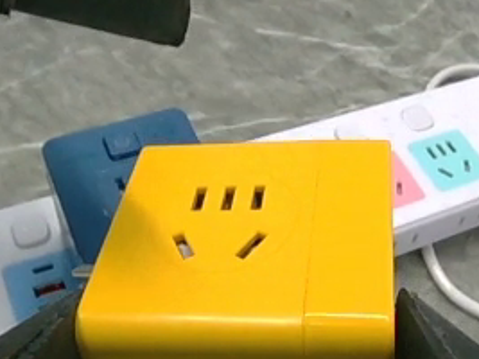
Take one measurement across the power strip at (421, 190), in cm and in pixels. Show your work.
Physical span ≈ 8.3 cm
Edges: (395, 100), (436, 242)
Span in pixels = sqrt((436 - 395)^2 + (242 - 100)^2) = 148 px
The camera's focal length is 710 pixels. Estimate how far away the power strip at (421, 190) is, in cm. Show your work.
Distance from the camera = focal length * physical span / span in pixels = 710 * 8.3 / 148 = 39.8 cm
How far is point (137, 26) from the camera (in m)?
0.185
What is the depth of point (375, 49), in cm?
47.0
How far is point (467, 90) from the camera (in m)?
0.402
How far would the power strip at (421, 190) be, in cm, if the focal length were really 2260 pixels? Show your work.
Distance from the camera = focal length * physical span / span in pixels = 2260 * 8.3 / 148 = 126.7 cm
